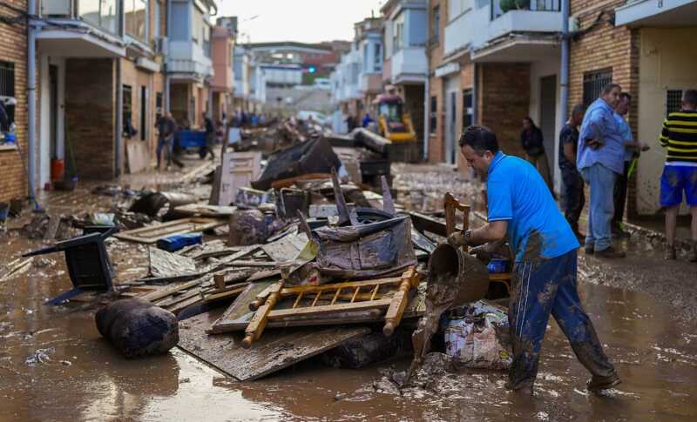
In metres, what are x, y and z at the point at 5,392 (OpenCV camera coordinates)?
(-2.02, 1.07, 5.30)

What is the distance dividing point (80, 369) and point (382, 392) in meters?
2.02

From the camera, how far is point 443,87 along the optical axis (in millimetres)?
30359

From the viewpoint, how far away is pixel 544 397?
17.4 ft

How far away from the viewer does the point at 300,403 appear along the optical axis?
5.16 m

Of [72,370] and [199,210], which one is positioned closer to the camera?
[72,370]

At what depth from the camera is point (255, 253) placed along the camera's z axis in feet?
30.6

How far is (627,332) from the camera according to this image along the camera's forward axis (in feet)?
22.6

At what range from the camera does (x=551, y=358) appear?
6176 mm

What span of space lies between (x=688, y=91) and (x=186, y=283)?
232 inches

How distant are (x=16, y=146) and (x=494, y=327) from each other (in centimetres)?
1226

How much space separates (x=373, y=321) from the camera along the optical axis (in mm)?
5965

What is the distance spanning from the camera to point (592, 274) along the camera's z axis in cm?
923

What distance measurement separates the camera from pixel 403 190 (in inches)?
773

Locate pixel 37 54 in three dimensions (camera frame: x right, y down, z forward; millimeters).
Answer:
(-6182, -3112, 17844)

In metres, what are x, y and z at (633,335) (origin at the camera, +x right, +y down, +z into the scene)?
(2.16, 0.94, 6.81)

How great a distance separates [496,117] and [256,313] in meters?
16.7

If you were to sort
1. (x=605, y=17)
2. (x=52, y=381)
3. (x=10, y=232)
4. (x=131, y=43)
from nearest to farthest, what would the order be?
1. (x=52, y=381)
2. (x=10, y=232)
3. (x=605, y=17)
4. (x=131, y=43)

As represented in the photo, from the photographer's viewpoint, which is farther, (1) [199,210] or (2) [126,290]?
(1) [199,210]

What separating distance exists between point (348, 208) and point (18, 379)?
412cm

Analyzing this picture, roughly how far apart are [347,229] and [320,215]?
4147 mm

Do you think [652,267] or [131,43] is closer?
[652,267]

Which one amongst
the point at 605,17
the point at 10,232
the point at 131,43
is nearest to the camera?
the point at 10,232
